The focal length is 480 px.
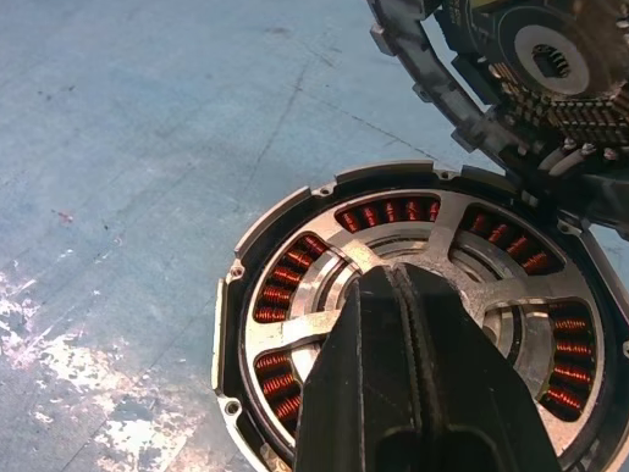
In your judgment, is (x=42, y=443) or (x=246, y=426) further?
(x=42, y=443)

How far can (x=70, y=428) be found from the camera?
134 mm

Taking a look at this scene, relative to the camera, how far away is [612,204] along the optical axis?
0.092 m

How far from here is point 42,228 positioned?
18.3 centimetres

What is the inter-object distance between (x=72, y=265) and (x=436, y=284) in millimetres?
136

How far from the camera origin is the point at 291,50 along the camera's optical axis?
0.813 feet

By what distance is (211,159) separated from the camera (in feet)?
0.654

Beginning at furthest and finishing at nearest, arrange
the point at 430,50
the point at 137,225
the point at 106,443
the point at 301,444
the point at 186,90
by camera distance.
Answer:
the point at 186,90
the point at 137,225
the point at 106,443
the point at 430,50
the point at 301,444

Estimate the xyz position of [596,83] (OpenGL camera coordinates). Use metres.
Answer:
(0.048, 0.026, -0.080)

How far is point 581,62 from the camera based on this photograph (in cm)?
8.0

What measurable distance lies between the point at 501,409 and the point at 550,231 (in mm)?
65

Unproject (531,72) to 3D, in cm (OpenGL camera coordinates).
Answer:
(4.2, 3.1, -9.0)

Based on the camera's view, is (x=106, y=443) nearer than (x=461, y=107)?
No

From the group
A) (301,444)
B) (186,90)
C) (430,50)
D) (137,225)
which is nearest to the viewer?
(301,444)

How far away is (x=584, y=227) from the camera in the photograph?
108mm

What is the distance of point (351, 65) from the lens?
234mm

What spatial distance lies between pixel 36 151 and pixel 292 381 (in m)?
0.170

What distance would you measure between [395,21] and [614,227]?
0.062 meters

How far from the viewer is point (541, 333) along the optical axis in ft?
0.338

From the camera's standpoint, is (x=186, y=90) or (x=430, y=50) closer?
(x=430, y=50)

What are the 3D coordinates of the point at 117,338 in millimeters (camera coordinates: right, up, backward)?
(-60, -31, -150)

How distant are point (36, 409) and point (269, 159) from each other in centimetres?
11.5
